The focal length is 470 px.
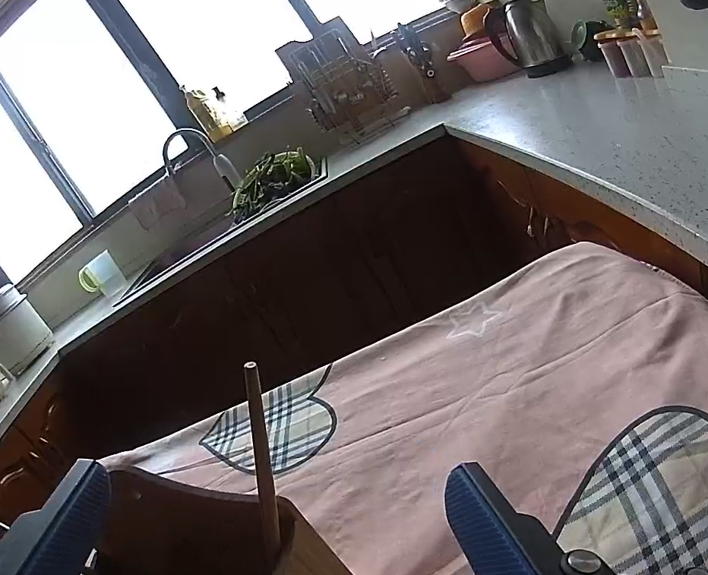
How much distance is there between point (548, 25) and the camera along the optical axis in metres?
1.057

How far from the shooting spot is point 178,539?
19.3 cm

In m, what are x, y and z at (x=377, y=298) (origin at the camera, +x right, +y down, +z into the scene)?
(0.067, 0.030, 1.355)

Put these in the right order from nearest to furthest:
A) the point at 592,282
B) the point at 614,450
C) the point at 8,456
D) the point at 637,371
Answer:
the point at 614,450 < the point at 637,371 < the point at 592,282 < the point at 8,456

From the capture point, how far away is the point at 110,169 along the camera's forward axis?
1866 millimetres

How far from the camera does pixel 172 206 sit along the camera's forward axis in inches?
67.99

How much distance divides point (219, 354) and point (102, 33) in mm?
1509

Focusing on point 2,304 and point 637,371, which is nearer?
point 637,371

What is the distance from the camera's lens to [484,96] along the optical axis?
3.972ft

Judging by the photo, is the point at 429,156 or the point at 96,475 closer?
the point at 96,475

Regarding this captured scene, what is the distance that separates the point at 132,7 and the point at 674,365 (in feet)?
7.075

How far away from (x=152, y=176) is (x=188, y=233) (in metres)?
0.348

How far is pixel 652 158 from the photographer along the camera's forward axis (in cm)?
45.9

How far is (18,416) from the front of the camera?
107.9cm

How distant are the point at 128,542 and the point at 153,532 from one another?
0.023 m

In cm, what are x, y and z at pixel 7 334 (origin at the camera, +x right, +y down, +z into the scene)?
(-124.7, 14.5, 135.7)

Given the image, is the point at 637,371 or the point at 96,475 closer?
the point at 96,475

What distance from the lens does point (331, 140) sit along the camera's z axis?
1631 mm

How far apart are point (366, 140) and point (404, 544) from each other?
136.4 cm

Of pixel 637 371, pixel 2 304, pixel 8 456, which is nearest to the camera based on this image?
pixel 637 371

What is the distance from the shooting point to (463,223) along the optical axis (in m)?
1.260

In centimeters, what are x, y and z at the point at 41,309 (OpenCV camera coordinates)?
(-149.8, 7.7, 189.9)

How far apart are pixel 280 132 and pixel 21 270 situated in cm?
155.9
